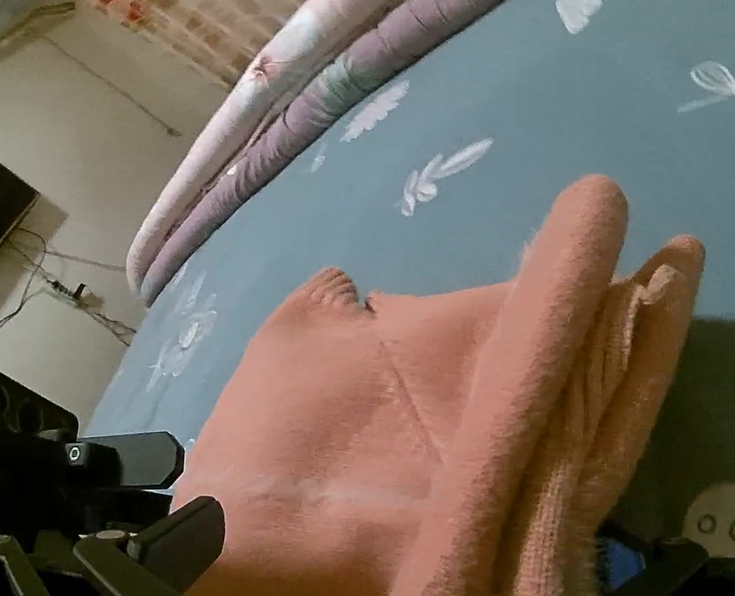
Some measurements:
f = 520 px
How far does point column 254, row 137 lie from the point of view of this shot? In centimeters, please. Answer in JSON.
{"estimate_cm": 112.1}

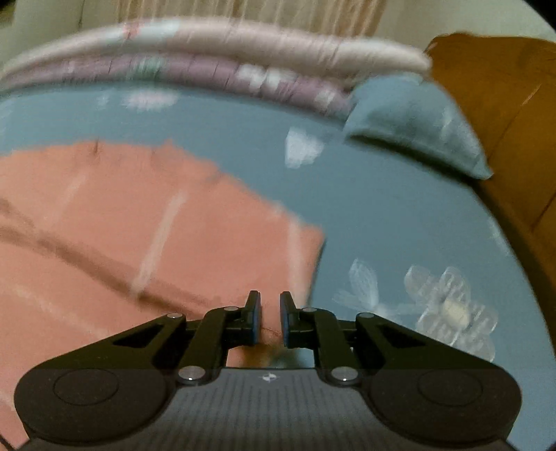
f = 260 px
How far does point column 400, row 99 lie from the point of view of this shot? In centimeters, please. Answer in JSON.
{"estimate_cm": 49.8}

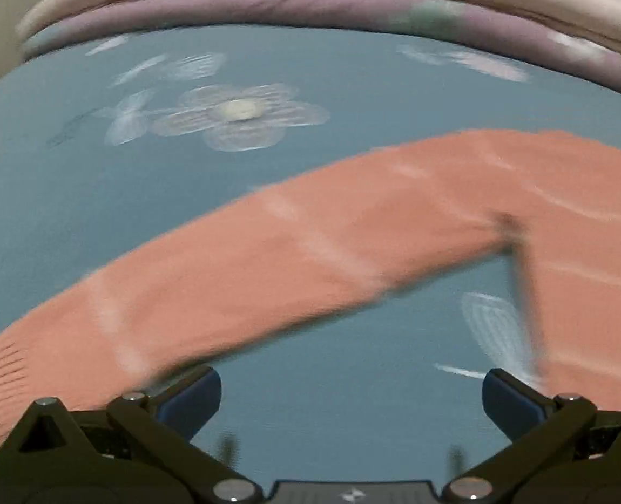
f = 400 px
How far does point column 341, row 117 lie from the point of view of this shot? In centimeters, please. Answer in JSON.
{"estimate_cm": 41.5}

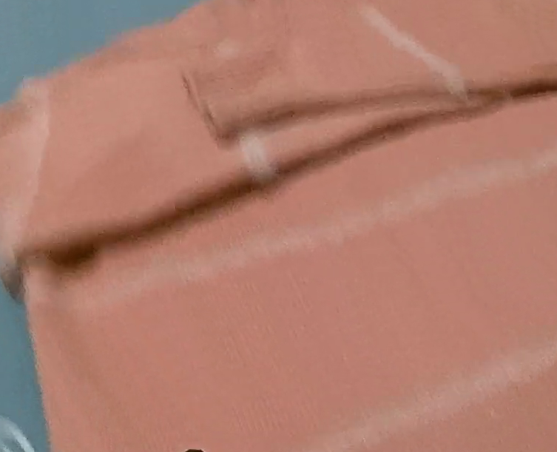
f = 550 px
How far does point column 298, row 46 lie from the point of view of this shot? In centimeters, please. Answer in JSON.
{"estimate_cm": 32.0}

